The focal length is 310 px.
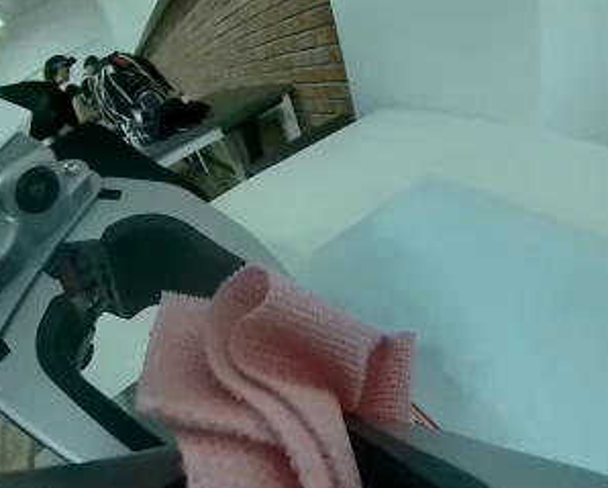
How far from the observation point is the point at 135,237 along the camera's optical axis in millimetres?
135

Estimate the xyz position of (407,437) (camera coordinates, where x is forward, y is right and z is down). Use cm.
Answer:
(8.4, 3.1, 6.2)

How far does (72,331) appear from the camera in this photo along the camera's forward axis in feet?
0.37

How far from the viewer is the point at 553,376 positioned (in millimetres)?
134

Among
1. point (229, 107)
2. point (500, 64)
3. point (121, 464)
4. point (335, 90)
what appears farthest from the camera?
point (229, 107)

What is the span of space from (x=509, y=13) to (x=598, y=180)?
235 mm

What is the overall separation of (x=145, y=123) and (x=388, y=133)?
1.09 m

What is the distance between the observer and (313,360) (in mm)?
100

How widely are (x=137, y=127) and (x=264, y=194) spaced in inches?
41.83

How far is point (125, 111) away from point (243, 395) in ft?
4.80

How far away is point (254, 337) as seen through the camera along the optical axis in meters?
0.10

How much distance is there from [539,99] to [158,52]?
3392mm

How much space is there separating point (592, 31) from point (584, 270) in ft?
0.94

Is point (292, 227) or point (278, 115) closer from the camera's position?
point (292, 227)

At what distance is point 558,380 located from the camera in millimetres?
131

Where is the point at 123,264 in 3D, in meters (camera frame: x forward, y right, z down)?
(0.140, -0.087, 0.009)

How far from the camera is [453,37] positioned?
36.8 centimetres

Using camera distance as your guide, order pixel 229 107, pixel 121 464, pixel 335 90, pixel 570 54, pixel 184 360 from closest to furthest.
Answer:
1. pixel 121 464
2. pixel 184 360
3. pixel 570 54
4. pixel 335 90
5. pixel 229 107

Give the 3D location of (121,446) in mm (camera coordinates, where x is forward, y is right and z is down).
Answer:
(94, -69, 72)

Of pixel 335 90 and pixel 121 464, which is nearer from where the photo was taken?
pixel 121 464

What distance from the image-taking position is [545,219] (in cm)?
22.5

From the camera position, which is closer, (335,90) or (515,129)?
(515,129)

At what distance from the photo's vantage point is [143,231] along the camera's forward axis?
0.446 feet
